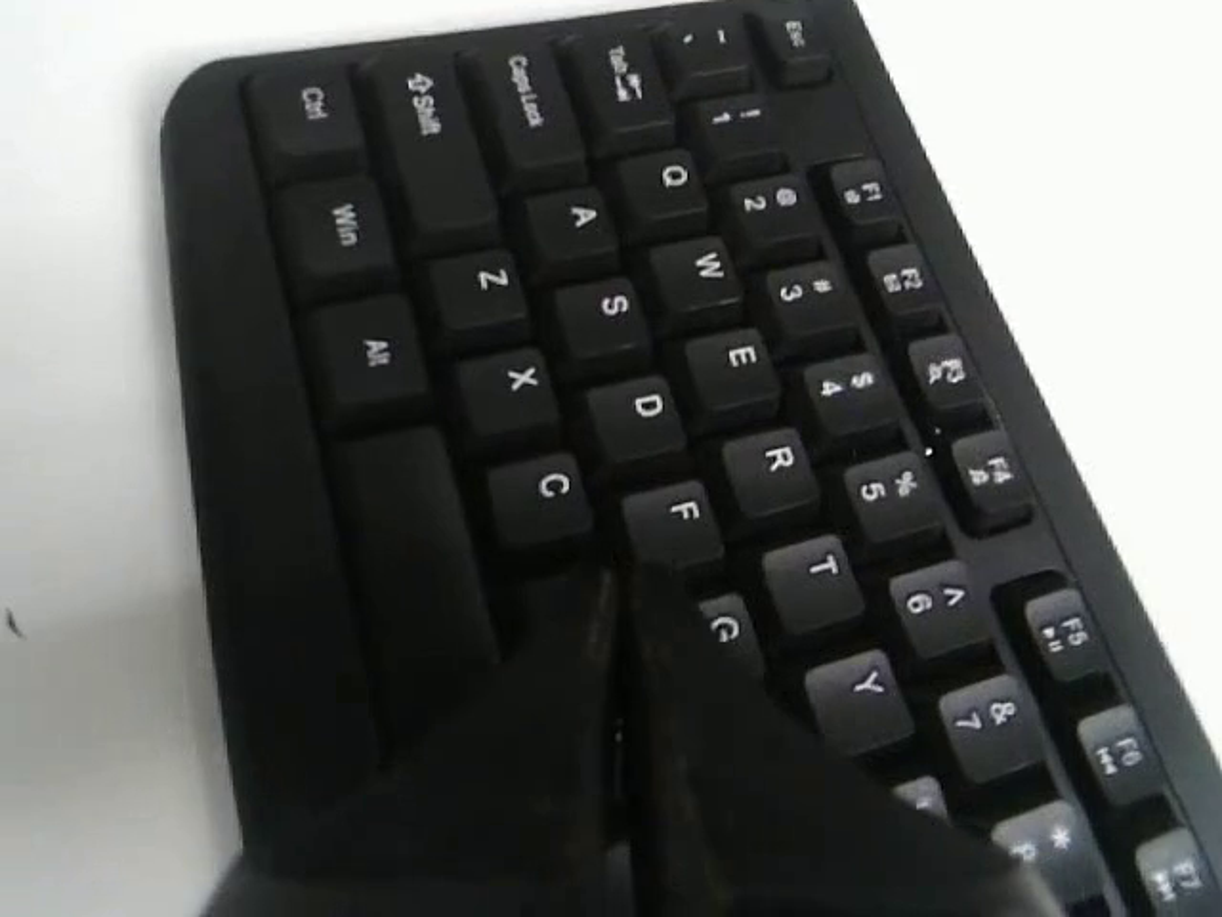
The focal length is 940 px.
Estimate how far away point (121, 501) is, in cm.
15.3
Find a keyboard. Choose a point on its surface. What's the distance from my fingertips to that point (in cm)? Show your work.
Where the fingertips would meet: pixel (622, 684), depth ≈ 12.0 cm
Keyboard: pixel (545, 297), depth ≈ 16.0 cm
Ahead = object depth − fingertip depth = 16.0 − 12.0 = 4.0 cm
Right of the fingertips ≈ -1.3 cm
Down from the fingertips ≈ -5.5 cm
Distance = √(ahead² + right² + down²) = √(4.0² + (-1.3)² + (-5.5)²) = 6.9 cm
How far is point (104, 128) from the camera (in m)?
0.175
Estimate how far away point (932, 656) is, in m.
0.147
